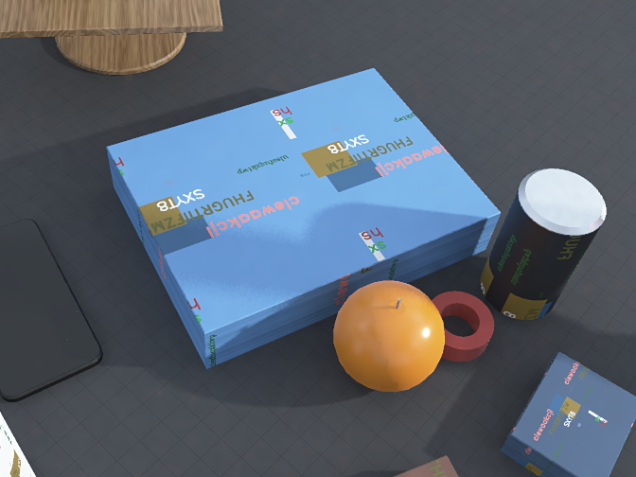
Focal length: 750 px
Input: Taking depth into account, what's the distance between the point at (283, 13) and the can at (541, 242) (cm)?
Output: roughly 46.3 centimetres
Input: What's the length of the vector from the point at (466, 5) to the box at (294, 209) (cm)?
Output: roughly 44.3 centimetres
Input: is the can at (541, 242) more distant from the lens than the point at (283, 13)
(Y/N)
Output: N
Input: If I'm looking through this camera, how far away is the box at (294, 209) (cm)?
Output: roughly 61.7 centimetres
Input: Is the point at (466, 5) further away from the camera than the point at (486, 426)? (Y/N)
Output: Y
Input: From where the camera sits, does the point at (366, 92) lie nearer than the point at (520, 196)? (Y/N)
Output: N
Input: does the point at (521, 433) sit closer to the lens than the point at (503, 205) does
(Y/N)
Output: Y
